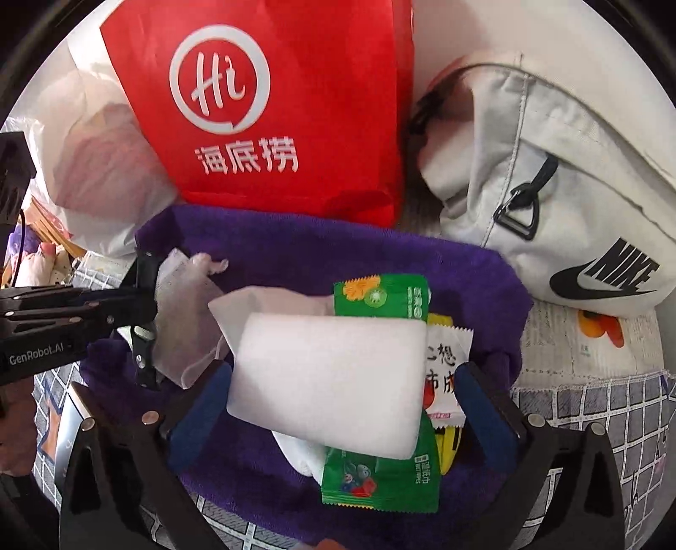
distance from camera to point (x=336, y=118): 13.1 cm.
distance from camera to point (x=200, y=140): 15.9 cm.
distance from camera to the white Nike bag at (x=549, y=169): 11.2 cm.
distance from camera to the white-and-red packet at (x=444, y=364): 13.3 cm.
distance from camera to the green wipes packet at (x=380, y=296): 13.9 cm.
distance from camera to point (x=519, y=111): 10.3 cm.
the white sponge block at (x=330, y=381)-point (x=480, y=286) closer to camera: The white sponge block at (x=330, y=381).
